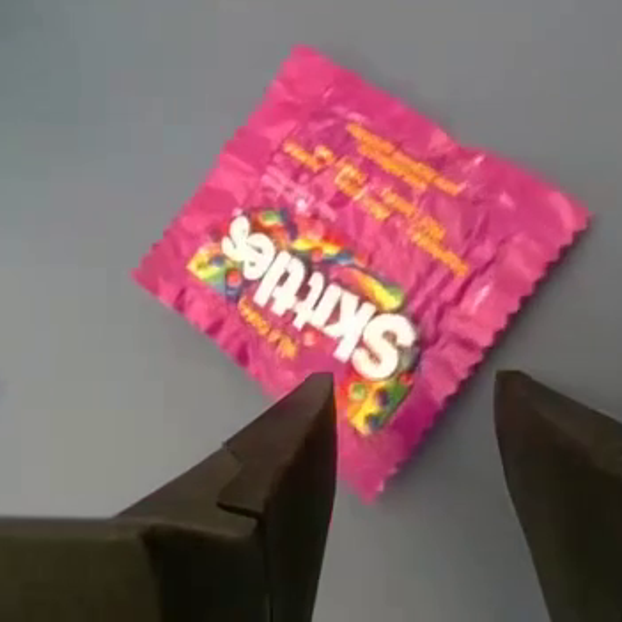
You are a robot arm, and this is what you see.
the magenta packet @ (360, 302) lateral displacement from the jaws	Left 1 cm
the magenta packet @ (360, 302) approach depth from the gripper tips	2 cm
